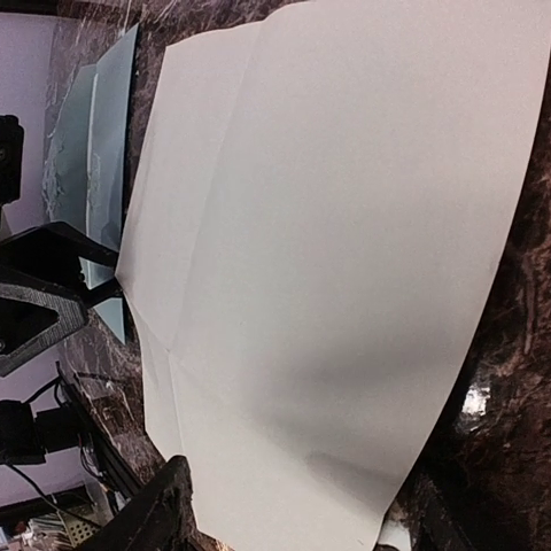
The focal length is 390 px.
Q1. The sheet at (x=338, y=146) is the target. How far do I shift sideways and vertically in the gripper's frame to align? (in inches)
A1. 0.4 inches to the right / 2.9 inches up

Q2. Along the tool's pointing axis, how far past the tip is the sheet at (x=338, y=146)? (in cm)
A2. approx. 4.7 centimetres

